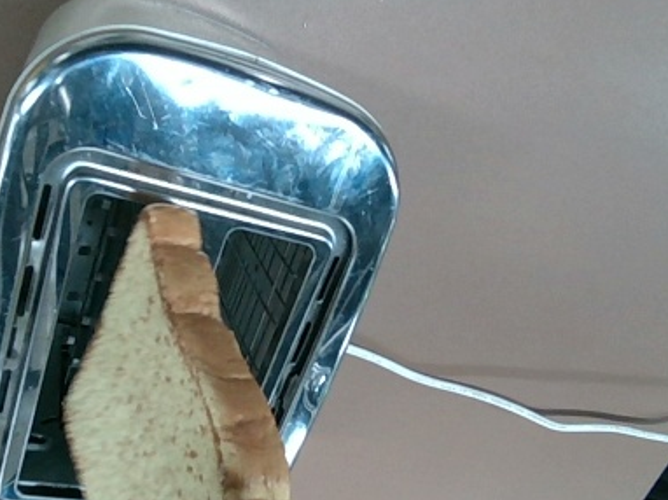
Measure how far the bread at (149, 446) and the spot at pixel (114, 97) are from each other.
About 111 millimeters
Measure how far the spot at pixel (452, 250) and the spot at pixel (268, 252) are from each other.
About 263 millimeters
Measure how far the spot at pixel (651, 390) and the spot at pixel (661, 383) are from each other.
About 12 millimeters
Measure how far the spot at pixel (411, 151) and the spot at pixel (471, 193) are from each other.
About 60 millimeters
